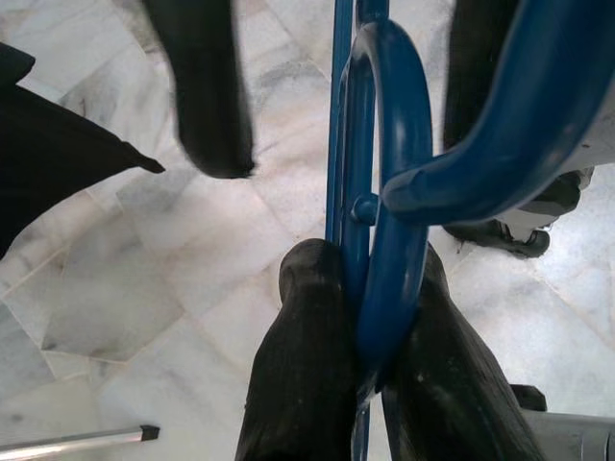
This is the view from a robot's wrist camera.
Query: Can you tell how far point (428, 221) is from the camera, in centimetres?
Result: 6.0 cm
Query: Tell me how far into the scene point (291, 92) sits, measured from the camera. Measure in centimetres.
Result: 86.6 cm
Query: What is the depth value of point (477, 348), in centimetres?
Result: 6.2 cm
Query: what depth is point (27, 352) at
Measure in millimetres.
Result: 832 mm
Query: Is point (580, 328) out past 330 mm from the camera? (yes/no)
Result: yes
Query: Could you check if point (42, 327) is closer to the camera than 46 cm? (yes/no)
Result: no
